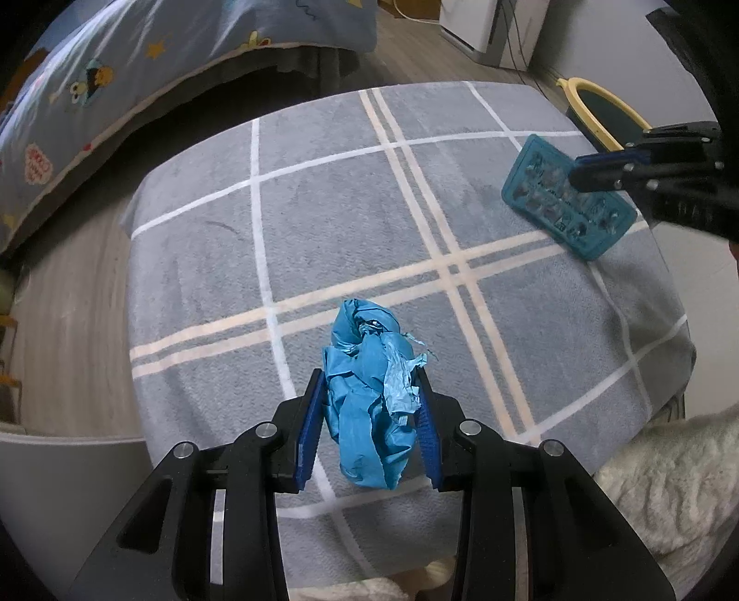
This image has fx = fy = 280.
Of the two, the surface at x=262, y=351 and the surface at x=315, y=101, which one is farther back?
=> surface at x=315, y=101
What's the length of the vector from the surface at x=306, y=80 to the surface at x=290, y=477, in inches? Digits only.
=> 35.6
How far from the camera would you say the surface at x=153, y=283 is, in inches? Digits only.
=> 7.2
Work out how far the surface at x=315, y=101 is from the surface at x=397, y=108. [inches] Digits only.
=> 3.5
